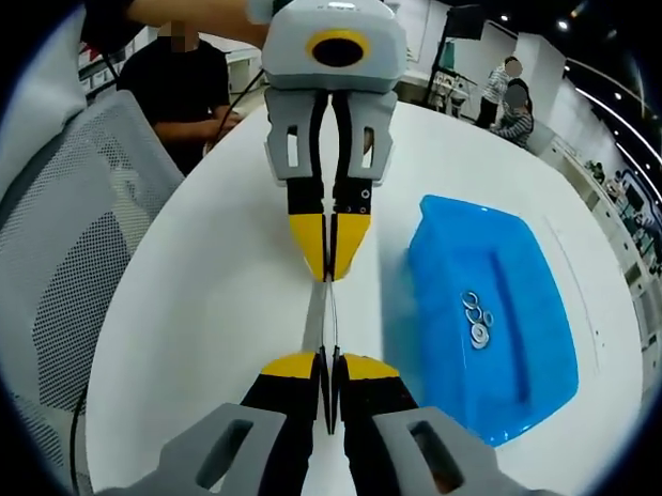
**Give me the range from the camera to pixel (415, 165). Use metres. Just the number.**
0.292

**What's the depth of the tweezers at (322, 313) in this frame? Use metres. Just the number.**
0.148

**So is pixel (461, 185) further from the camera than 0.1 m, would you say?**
Yes

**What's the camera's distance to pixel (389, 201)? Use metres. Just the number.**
0.231

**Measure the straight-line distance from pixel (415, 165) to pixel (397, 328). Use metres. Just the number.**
0.240

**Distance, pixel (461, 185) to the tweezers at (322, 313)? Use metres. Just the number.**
0.266

